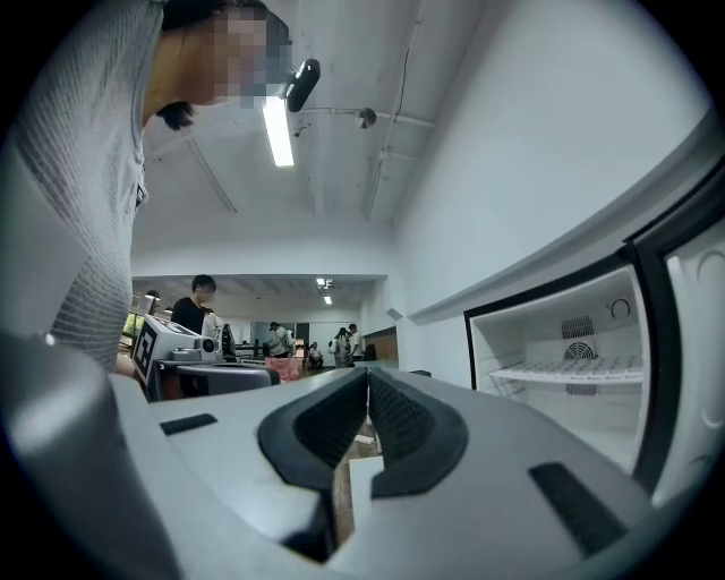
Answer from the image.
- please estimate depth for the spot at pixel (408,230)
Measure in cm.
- 225.4 cm
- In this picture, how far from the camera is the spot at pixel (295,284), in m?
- 4.388 m
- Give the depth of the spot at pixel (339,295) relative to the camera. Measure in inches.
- 190.9 in
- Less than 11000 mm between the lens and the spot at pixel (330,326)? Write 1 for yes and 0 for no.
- 1
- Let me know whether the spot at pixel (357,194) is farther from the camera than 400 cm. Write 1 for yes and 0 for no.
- 0
